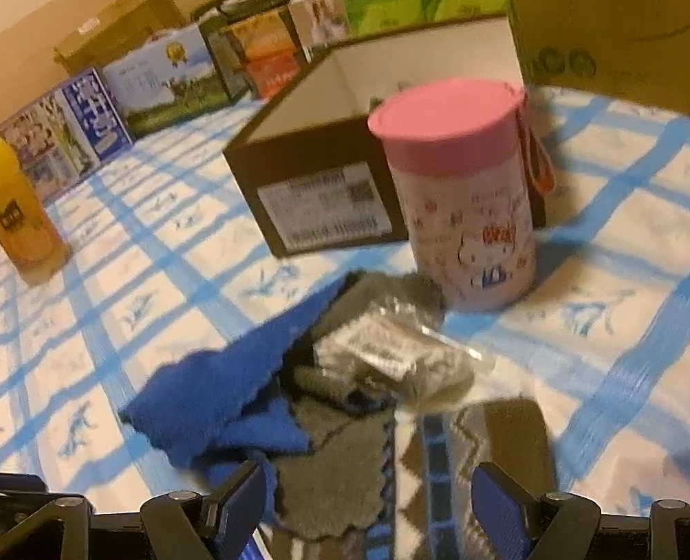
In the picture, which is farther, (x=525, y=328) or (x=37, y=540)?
(x=525, y=328)

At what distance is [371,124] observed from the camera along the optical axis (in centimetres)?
30.4

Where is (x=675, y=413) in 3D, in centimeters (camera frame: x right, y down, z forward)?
(17.7, 6.7, 22.7)

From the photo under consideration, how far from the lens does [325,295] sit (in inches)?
14.52

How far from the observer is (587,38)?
526 mm

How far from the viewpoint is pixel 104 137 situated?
41.43 inches

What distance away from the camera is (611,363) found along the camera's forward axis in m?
0.270

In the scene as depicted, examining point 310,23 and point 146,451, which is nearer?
point 146,451

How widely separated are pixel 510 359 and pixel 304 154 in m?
0.221

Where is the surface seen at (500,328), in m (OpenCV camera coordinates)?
(0.101, 0.031, 0.324)

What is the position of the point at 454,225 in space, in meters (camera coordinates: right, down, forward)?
(0.065, -0.034, 0.305)

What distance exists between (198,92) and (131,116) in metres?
0.190

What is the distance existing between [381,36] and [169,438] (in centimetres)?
57.1

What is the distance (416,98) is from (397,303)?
0.454 feet

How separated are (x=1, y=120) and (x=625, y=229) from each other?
187.8cm

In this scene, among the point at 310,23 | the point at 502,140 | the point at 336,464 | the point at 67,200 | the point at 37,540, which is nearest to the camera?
the point at 37,540

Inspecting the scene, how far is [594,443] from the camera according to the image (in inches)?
9.21

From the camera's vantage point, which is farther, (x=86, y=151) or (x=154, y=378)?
(x=86, y=151)

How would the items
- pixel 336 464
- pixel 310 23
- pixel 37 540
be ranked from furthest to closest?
pixel 310 23, pixel 336 464, pixel 37 540

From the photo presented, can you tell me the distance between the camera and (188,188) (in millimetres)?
718

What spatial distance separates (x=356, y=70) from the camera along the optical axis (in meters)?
0.673

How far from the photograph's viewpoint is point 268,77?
0.976 m

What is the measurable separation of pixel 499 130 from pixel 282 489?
0.229 meters
